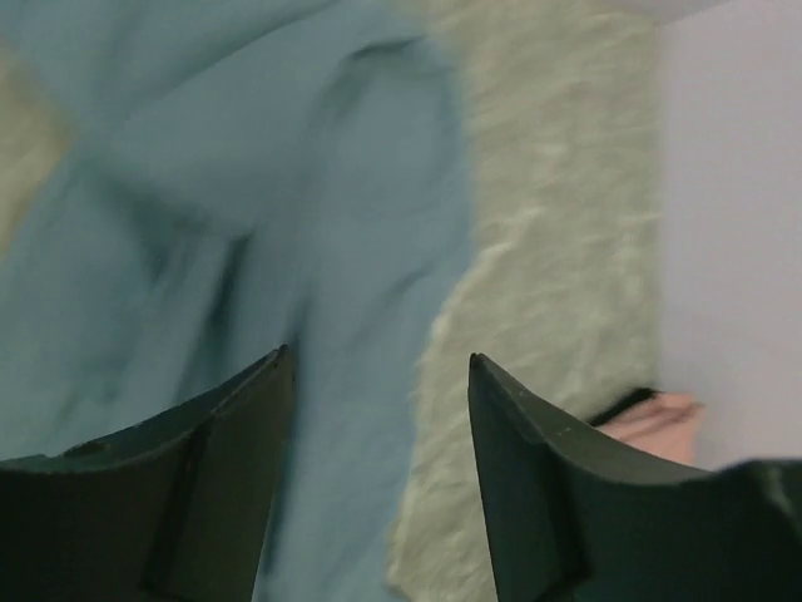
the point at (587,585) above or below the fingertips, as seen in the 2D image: below
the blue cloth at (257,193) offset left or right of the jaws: left 7.7 cm
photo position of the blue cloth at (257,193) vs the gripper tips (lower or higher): higher
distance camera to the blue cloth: 28.0 cm
